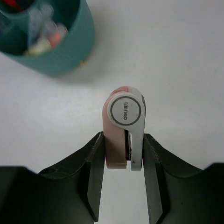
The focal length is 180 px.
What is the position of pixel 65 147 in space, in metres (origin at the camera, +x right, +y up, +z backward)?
(-0.077, -0.059, -0.311)

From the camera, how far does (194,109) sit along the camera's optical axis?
282 millimetres

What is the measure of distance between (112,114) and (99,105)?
189mm

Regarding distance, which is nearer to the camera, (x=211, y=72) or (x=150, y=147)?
(x=150, y=147)

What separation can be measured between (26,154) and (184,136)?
0.264 m

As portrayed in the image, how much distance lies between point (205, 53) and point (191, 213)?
0.299m

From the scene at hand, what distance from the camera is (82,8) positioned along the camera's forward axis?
25.6cm

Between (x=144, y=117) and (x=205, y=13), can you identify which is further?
(x=205, y=13)

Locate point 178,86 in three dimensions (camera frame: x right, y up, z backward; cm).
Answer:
(10.8, 4.1, -28.9)

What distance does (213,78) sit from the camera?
281 millimetres

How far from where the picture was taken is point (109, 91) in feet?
1.011

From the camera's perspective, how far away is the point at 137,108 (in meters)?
0.118

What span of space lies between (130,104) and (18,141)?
10.97 inches

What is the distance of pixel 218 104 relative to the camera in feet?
0.905

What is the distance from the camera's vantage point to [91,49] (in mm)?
321

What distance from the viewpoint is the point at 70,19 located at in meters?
0.331

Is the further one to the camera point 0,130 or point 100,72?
point 0,130
